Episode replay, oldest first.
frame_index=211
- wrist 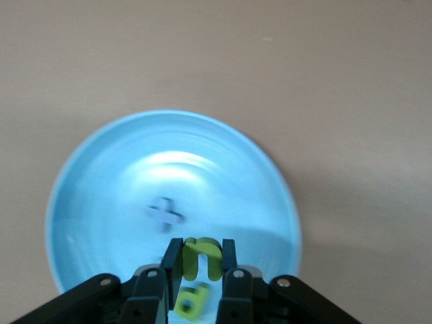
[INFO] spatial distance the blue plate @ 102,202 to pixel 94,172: 2.7 centimeters
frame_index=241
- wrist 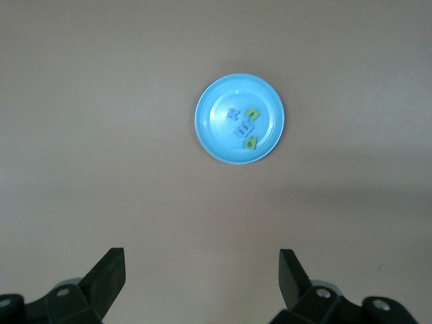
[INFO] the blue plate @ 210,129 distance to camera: 61.0 centimeters
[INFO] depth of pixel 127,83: 62.6 centimeters
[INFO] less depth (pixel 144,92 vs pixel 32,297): pixel 144,92
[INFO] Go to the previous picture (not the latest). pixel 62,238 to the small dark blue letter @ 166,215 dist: 8.9 centimeters
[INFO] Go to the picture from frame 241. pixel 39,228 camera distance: 71.1 centimeters
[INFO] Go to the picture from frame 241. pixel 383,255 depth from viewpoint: 61.7 centimeters
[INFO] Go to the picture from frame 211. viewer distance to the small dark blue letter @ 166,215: 22.1 centimeters
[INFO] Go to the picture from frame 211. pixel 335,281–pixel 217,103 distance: 17.8 centimeters
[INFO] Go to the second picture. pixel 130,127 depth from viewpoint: 64.1 centimeters
